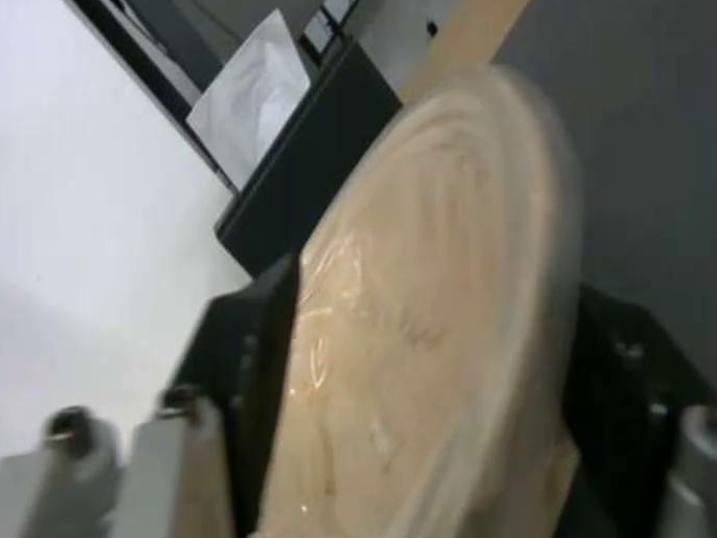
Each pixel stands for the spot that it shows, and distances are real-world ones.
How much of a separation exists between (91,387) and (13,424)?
8.4cm

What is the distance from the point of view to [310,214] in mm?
488

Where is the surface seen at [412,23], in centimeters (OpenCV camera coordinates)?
(30.7, -102.6, 288.9)

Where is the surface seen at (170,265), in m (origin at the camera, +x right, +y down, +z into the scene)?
(-0.221, -0.003, 0.608)

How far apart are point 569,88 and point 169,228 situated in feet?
1.545

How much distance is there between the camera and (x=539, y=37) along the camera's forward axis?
358 millimetres

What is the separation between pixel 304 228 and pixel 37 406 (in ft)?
1.147

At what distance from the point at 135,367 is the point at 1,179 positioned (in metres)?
0.204

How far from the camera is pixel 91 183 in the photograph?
581mm

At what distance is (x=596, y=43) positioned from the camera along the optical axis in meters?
0.285

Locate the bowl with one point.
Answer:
[439, 361]

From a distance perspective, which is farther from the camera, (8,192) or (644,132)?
(8,192)

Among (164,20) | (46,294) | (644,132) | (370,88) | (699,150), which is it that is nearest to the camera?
(699,150)

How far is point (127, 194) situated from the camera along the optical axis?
23.32 inches

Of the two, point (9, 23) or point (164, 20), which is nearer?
point (9, 23)

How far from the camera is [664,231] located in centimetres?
17.1

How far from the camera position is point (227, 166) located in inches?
20.29

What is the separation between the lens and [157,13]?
2.315ft
